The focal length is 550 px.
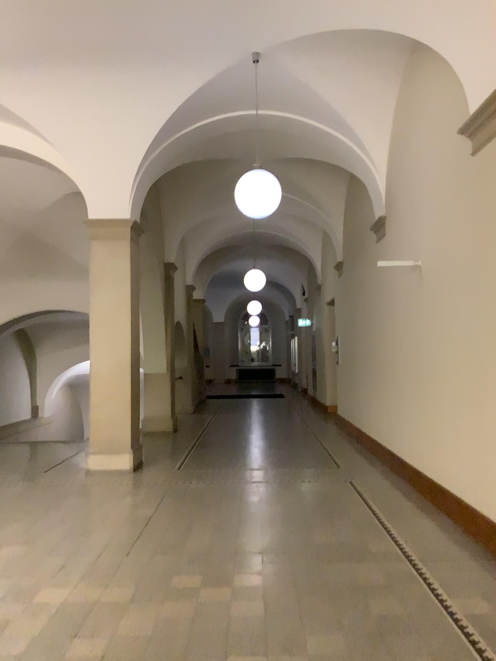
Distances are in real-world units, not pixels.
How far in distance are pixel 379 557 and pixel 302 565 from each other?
1.90 ft

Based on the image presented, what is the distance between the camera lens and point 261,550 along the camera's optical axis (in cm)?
406

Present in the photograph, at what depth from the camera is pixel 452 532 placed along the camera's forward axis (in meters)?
4.47

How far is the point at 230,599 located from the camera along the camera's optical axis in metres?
3.30

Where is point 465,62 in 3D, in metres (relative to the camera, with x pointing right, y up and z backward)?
(1.64, 1.96, -4.11)

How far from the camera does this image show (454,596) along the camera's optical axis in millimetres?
3311

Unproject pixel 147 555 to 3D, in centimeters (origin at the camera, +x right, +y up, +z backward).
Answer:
(-72, -168, -398)

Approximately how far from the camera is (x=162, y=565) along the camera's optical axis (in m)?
3.79

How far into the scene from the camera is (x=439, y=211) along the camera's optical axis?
4.98 meters

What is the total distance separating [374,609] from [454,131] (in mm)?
3722

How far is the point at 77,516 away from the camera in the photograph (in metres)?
4.82

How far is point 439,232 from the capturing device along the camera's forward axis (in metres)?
4.98

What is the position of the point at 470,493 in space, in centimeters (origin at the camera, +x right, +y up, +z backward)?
(197, -150, -483)

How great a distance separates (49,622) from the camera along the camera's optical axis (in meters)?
3.02
